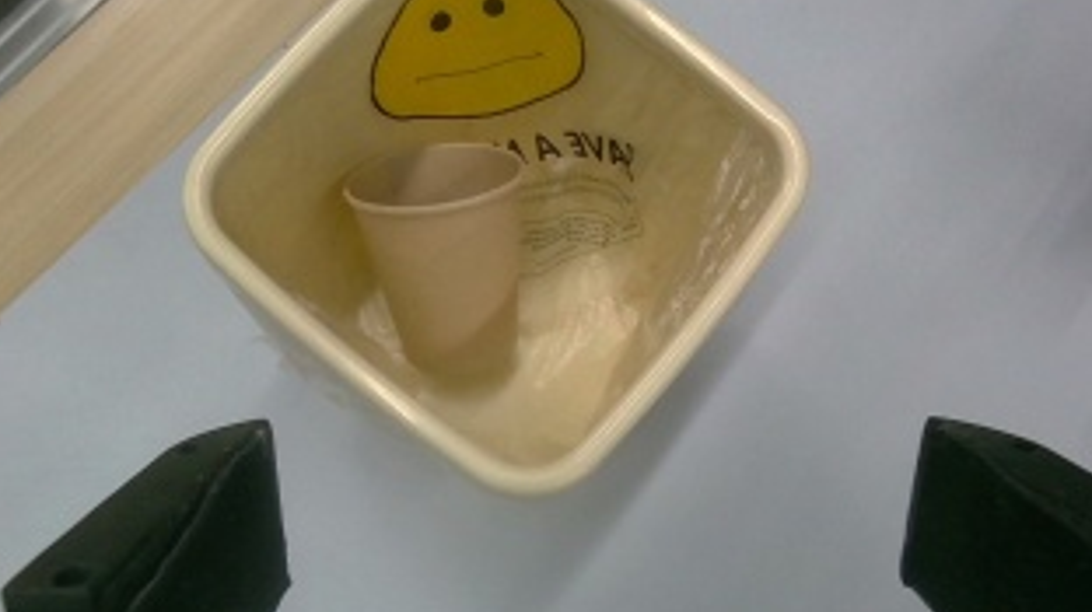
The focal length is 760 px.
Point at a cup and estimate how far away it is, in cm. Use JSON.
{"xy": [432, 194], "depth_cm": 33.7}
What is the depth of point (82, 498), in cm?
35.6
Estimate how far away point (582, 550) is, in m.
0.367
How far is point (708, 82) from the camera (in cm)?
24.7
